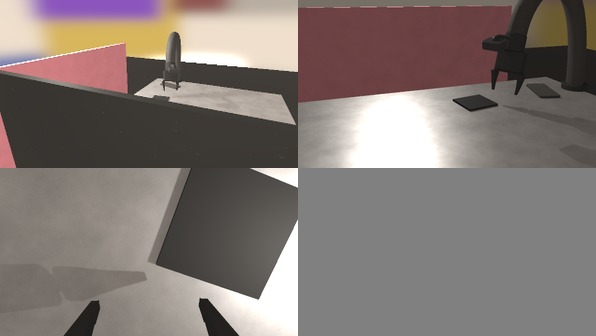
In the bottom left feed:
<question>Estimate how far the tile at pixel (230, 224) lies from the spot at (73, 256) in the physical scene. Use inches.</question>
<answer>5.6 inches</answer>
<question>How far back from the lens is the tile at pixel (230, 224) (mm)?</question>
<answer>174 millimeters</answer>
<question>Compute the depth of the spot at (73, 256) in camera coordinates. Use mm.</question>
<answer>185 millimeters</answer>
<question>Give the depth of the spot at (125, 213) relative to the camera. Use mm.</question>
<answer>178 millimeters</answer>
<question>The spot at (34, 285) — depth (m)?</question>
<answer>0.190 meters</answer>
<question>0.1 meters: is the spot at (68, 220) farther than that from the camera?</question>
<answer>yes</answer>
